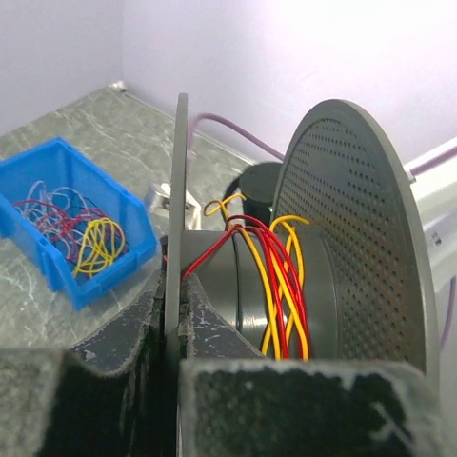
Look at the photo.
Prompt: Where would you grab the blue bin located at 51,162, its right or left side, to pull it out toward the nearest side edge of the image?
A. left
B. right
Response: A. left

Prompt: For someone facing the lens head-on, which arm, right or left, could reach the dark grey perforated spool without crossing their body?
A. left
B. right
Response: A. left

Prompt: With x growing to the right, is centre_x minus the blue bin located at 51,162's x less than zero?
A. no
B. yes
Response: A. no

